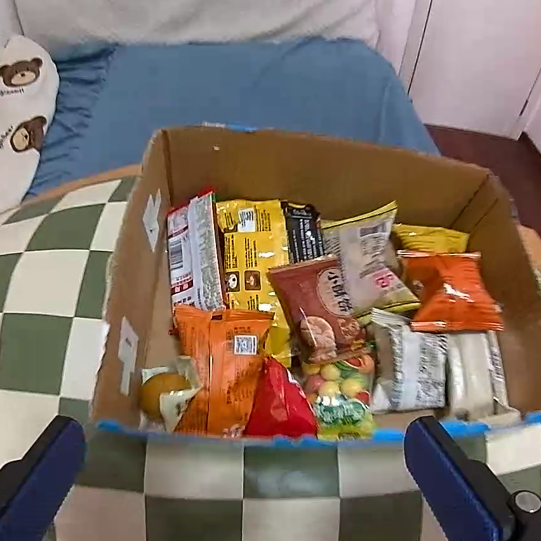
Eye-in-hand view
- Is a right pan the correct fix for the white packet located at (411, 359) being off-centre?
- yes
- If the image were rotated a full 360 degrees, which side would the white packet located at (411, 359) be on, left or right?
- right
